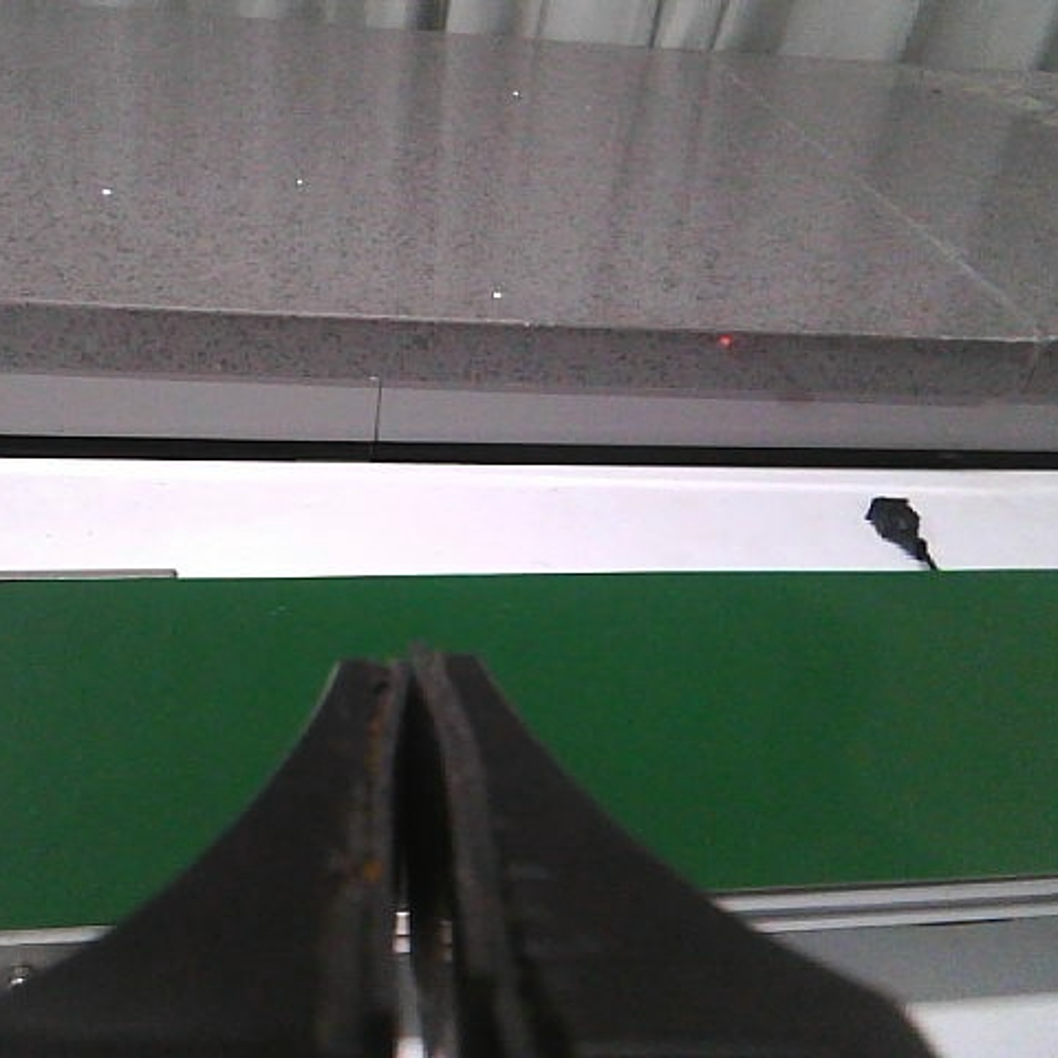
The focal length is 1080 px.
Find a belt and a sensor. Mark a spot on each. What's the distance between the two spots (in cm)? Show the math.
Belt: pixel (355, 728), depth ≈ 10.2 cm
Sensor: pixel (895, 521), depth ≈ 61.0 cm
Difference across the image ≈ 28.2 cm
Depth difference = 61.0 - 10.2 = 50.8 cm
Straight-line distance = sqrt(difference across the image^2 + depth difference^2) = sqrt(28.2^2 + 50.8^2) = 58.1 cm
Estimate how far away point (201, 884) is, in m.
0.07
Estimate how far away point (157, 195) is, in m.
0.68
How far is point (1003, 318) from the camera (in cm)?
63.6
